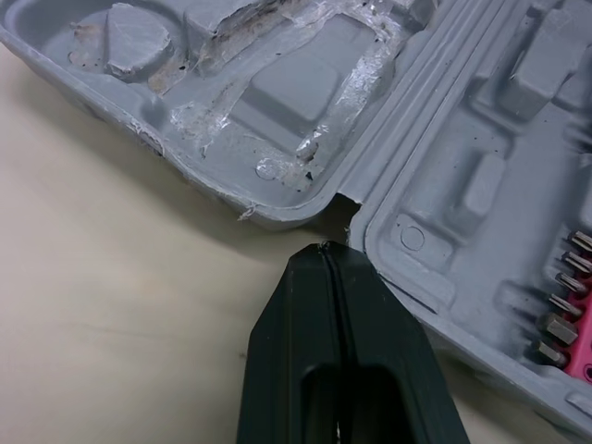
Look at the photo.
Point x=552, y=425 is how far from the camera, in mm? 94 mm
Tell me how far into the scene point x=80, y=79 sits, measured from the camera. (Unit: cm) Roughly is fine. 11 cm
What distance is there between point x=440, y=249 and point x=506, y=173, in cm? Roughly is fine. 4 cm
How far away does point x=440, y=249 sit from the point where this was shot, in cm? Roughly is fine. 11 cm
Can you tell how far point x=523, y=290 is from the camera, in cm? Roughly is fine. 11 cm
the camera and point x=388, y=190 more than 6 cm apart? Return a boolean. True
